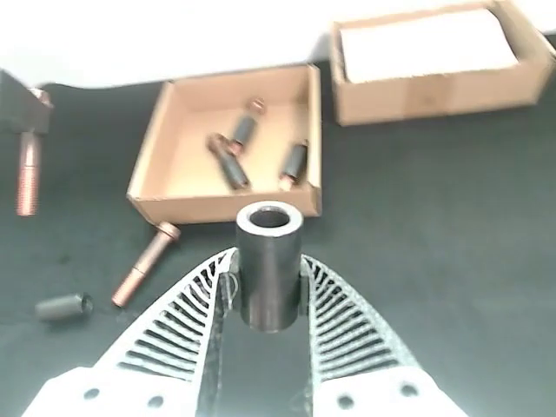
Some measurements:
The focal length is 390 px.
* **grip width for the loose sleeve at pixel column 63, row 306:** 18 mm
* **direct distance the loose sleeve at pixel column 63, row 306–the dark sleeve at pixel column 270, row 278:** 248 mm
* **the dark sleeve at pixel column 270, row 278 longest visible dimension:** 43 mm
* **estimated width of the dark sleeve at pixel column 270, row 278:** 19 mm
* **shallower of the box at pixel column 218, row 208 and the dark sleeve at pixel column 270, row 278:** the dark sleeve
